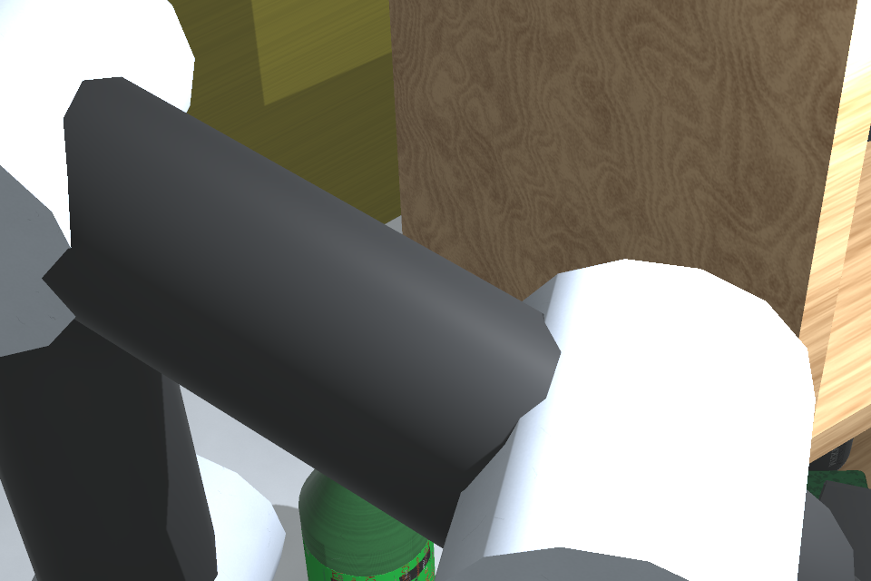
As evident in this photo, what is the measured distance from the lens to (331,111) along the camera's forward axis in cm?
137.1

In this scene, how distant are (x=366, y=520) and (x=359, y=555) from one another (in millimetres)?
18

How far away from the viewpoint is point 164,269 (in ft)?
1.619

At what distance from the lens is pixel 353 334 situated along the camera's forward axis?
475 millimetres

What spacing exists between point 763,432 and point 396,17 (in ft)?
1.250

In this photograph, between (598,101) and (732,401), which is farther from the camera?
(598,101)

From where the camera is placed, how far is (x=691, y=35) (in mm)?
591

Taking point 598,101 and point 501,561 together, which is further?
point 598,101

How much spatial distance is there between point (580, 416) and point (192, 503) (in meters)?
0.264

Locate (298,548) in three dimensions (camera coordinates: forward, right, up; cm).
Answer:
(97.2, -7.8, -14.7)

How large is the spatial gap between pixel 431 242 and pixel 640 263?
1.241ft

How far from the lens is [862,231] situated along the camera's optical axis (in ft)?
2.462

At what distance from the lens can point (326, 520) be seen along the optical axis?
2.670 ft

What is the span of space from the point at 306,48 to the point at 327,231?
0.841 m

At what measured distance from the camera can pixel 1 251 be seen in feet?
1.683

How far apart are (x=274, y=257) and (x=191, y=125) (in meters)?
0.061

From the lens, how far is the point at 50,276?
1.688 feet

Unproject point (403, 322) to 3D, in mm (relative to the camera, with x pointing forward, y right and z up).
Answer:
(474, -9, -9)

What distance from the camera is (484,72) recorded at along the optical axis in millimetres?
735

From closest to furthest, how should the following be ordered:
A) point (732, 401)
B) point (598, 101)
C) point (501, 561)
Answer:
1. point (501, 561)
2. point (732, 401)
3. point (598, 101)

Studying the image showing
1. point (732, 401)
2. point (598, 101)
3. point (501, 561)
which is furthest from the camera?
point (598, 101)

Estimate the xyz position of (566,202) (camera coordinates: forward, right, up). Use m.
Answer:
(0.720, 0.055, 0.037)

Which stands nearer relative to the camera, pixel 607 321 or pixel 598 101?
pixel 607 321
